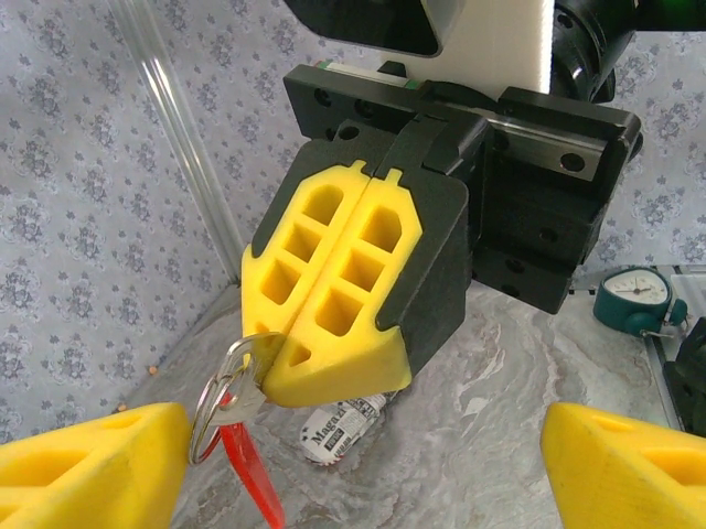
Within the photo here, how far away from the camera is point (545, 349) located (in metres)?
0.580

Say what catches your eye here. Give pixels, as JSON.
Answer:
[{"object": "keys", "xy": [252, 476]}, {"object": "ring", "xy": [217, 406]}]

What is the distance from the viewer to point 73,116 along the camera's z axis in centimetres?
61.5

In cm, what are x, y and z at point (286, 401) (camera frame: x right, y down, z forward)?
(-1.9, 3.6, 11.3)

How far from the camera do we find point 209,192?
84.4 cm

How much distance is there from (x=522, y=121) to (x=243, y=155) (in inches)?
29.41

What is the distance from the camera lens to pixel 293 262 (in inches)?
4.46

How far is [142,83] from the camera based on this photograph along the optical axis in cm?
72.6

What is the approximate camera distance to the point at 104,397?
658mm

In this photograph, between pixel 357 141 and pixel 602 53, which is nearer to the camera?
pixel 357 141

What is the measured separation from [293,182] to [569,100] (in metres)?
0.074

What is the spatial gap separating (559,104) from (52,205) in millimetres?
673

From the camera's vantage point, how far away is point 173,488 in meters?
0.087

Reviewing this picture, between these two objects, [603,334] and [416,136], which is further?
[603,334]

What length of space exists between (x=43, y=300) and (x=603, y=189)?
0.676 m

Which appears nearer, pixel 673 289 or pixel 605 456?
pixel 605 456

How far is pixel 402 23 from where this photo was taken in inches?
3.40

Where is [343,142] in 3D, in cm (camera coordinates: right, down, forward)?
(-0.4, -3.4, 12.0)
